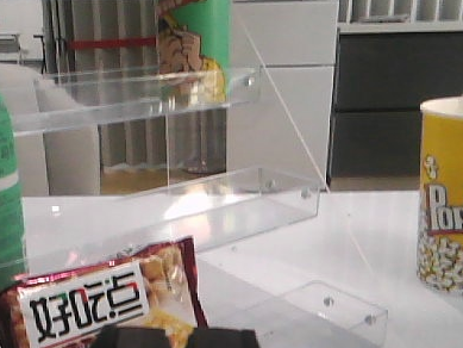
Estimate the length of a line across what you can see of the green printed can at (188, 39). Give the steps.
True size ≈ 6.1 cm
Edge pixels: (158, 39), (229, 39)
Size in the image = 229 - 158 = 71 px
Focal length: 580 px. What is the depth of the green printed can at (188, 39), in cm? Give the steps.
Distance from the camera = focal length * true size / size in the image = 580 * 6.1 / 71 = 49.8 cm
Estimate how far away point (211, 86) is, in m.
0.510
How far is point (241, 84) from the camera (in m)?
0.538
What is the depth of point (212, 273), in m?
0.658
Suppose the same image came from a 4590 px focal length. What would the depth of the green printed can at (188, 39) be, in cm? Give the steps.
Distance from the camera = focal length * true size / size in the image = 4590 * 6.1 / 71 = 394.4 cm
